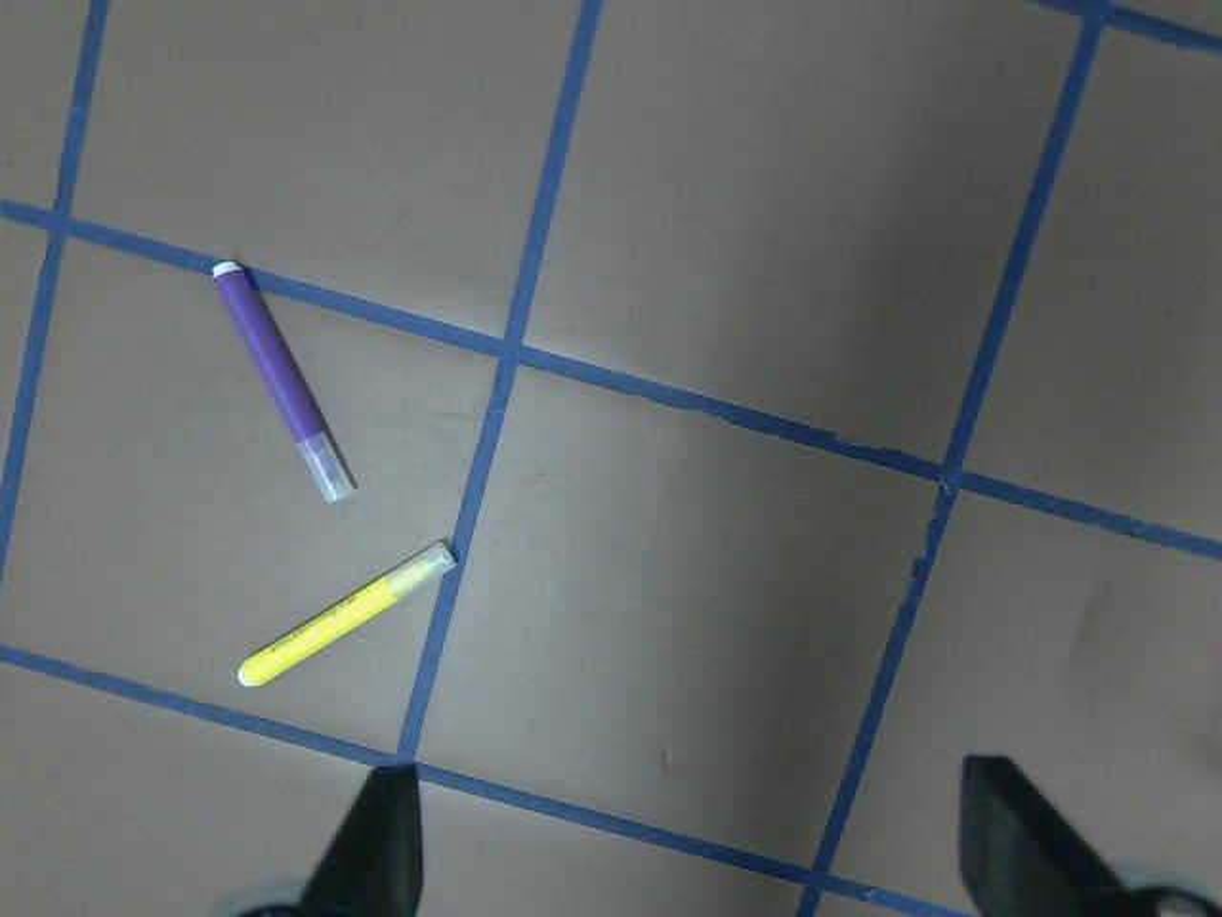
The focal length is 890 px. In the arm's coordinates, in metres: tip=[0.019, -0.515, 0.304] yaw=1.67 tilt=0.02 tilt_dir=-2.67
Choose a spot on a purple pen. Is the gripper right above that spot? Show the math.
Purple pen: pixel (243, 300)
Going straight down, the gripper lands at: (647, 512)
Offset right in the picture ≈ -0.204 m
Offset up in the picture ≈ 0.115 m
Picture right, in the arm's axes = (cos(yaw), sin(yaw)) = (cos(1.67), sin(1.67)) = (-0.099, 0.995)
Picture up, in the arm's axes = (-sin(yaw), cos(yaw)) = (-0.995, -0.099)
Move = offset right × picture right + offset up × picture up = -0.204 × (-0.099, 0.995) + 0.115 × (-0.995, -0.099) = (-0.094, -0.214) m
Target = tip + move = (0.019, -0.515) + (-0.094, -0.214) = (-0.075, -0.729) m
Distance to move = √((-0.094)² + (-0.214)²) = 0.234 m
Lined up (within 0.02 m)? 0.234 ≥ 0.02, so no
